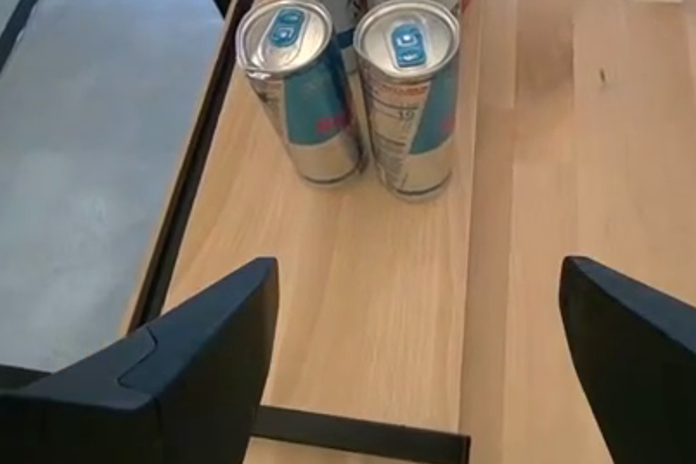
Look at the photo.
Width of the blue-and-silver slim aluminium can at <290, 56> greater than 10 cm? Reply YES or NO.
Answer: NO
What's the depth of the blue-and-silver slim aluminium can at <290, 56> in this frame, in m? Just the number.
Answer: 0.29
